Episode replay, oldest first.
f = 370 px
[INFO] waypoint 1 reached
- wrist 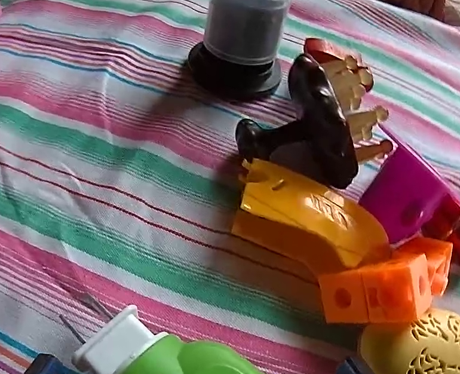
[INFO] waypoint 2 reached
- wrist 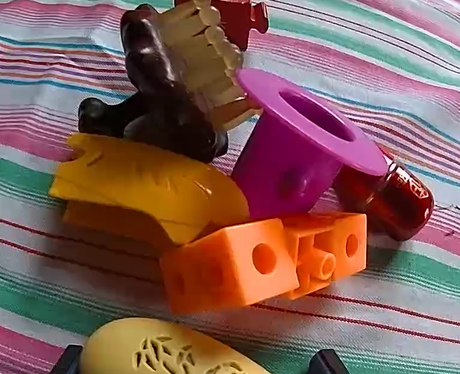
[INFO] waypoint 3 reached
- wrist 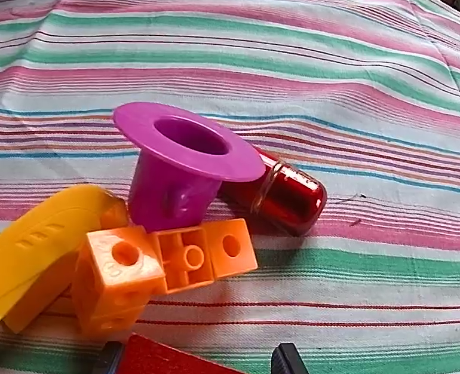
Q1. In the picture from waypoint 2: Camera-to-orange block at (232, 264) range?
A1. 8.5 centimeters.

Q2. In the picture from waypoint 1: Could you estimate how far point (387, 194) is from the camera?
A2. 14.8 centimeters.

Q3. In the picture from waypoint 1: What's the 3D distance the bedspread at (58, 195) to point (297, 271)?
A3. 10.9 centimeters.

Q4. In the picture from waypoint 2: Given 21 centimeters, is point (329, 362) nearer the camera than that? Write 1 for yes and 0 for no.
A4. 1

